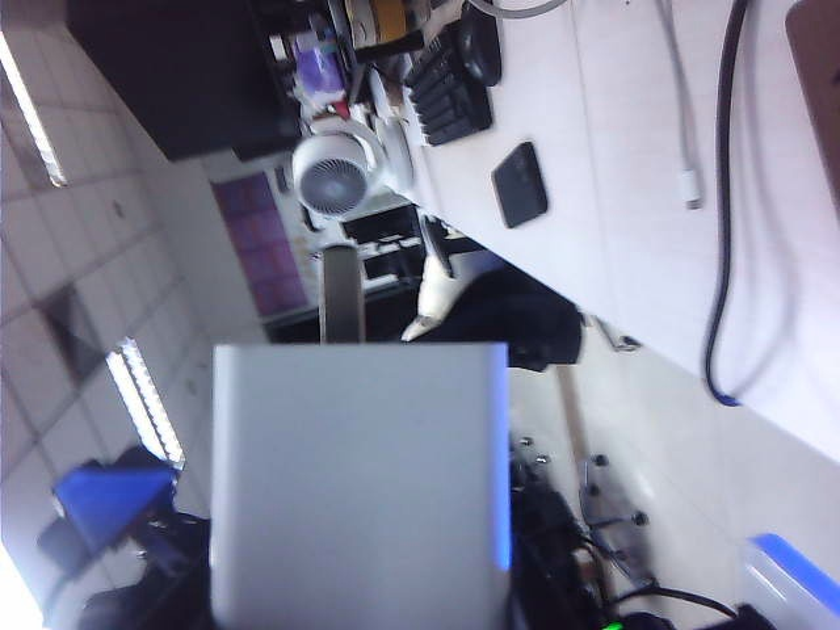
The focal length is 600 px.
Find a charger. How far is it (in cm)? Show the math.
Location: (362, 478)
Edges: (211, 486), (508, 486)
Span in pixels = 508 − 211 = 297 px
Actual span ≈ 4.2 cm
Distance = focal length × actual span ÷ span in pixels = 600 × 4.2 ÷ 297 = 8.5 cm
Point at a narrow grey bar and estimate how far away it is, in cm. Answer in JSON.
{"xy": [341, 295], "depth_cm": 11.2}
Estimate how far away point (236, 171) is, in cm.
639.3
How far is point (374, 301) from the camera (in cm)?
589.7
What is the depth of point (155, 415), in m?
4.699
